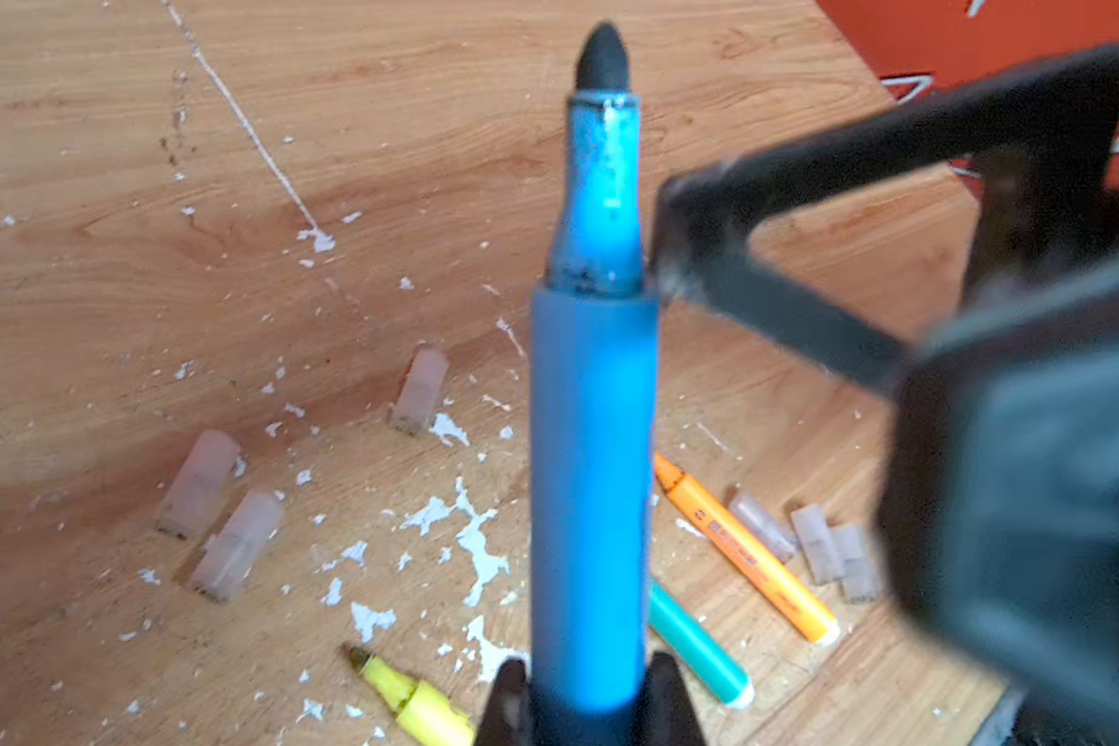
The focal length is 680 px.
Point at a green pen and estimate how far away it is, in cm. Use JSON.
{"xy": [676, 625], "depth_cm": 29.1}
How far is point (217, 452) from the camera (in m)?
0.255
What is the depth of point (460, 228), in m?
0.366
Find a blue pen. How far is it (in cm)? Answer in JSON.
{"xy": [595, 310], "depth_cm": 7.1}
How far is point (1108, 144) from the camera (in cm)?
10.6
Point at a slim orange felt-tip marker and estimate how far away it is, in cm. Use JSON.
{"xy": [797, 604], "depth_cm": 32.0}
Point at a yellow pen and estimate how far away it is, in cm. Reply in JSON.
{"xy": [434, 722], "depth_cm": 24.0}
